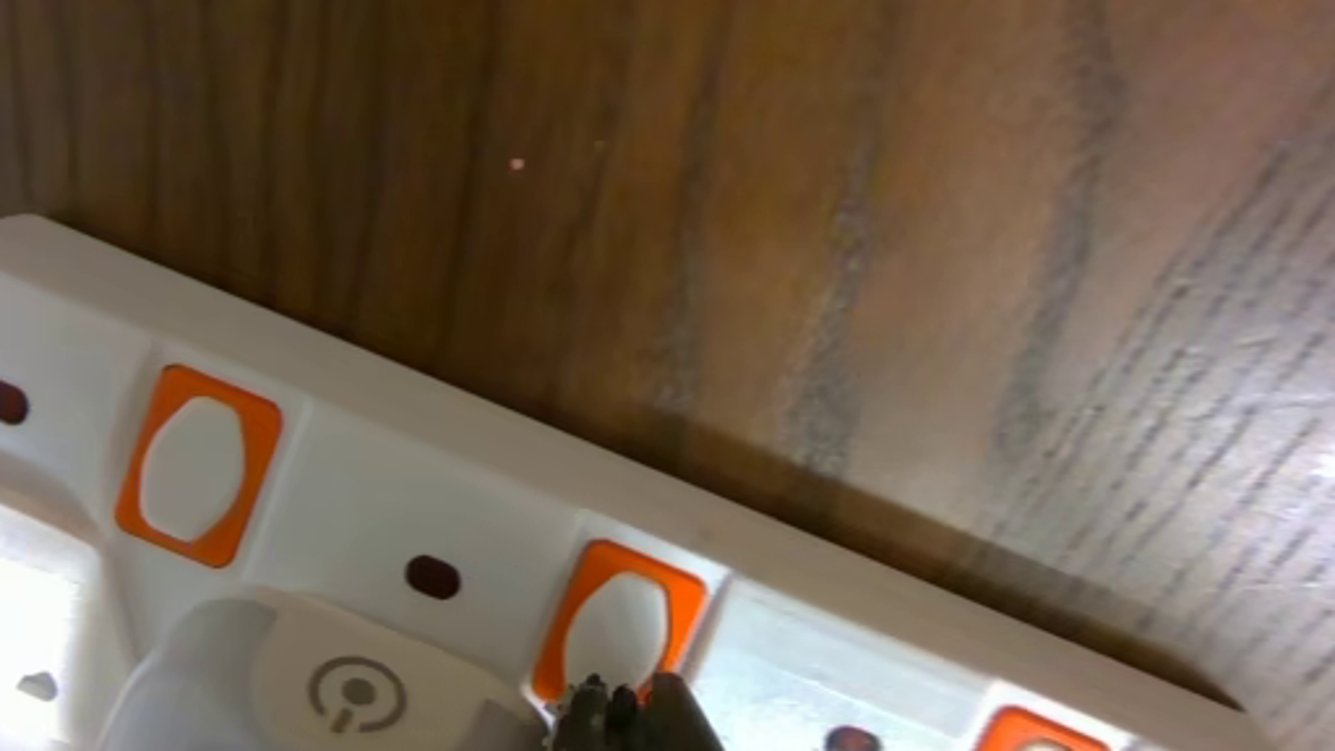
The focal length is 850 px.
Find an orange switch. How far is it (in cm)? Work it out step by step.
Position in the image: (619, 577)
Endpoints: (559, 612), (679, 662)
Span in pixels = √((679 - 559)² + (662 - 612)²) = 130 px
Actual span ≈ 1.5 cm
Depth = focal length × actual span / span in pixels = 850 × 1.5 / 130 = 9.8 cm
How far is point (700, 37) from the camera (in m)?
0.091
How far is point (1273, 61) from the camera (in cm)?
8.4
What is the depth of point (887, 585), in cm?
11.0
